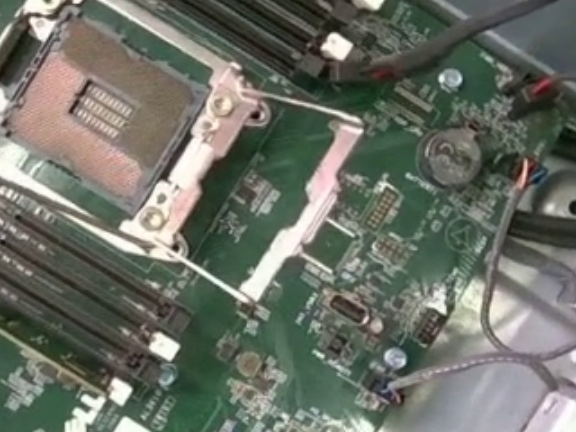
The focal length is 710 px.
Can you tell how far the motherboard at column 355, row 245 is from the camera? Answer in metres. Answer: ~0.258 m
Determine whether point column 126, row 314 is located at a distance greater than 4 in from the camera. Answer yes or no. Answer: yes
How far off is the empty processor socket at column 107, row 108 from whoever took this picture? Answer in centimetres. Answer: ~24.8 cm
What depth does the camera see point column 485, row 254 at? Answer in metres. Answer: ~0.265 m
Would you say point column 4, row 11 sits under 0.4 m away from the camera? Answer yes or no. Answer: yes
